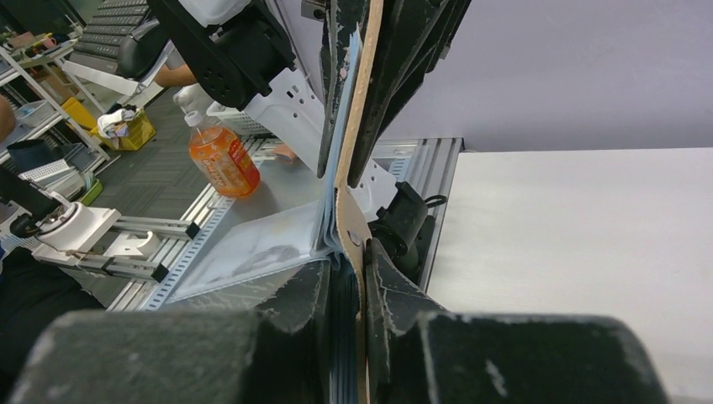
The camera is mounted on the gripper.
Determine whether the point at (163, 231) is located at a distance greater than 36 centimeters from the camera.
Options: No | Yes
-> Yes
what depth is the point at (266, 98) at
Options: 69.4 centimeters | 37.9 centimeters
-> 37.9 centimeters
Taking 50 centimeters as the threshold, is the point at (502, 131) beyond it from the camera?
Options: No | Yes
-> Yes
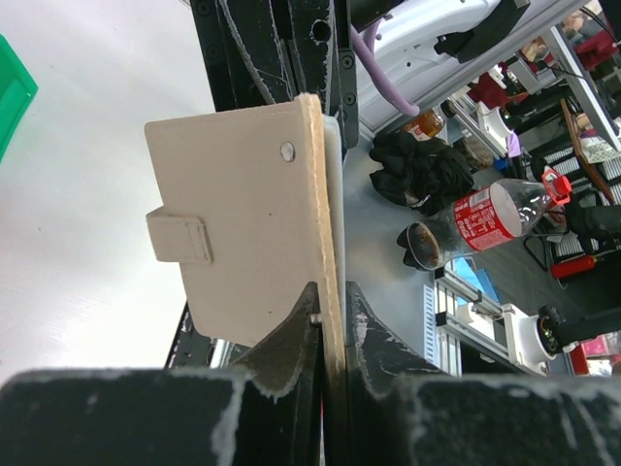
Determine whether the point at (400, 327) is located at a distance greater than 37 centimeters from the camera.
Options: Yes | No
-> Yes
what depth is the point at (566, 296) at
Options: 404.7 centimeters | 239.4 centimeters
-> 404.7 centimeters
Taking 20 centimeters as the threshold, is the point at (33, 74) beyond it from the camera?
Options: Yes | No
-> Yes
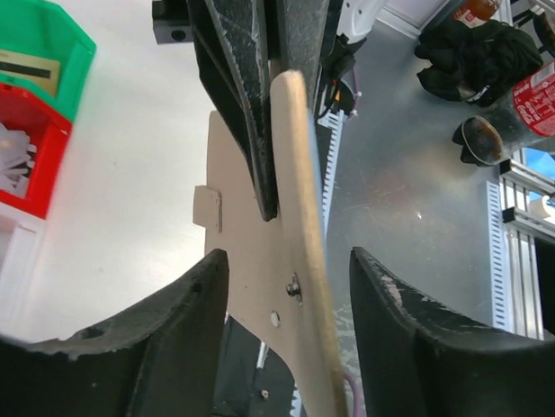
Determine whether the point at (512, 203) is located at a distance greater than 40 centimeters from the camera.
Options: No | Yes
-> Yes
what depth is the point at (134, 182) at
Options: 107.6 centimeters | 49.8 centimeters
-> 49.8 centimeters
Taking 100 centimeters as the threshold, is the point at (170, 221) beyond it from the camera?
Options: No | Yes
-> No
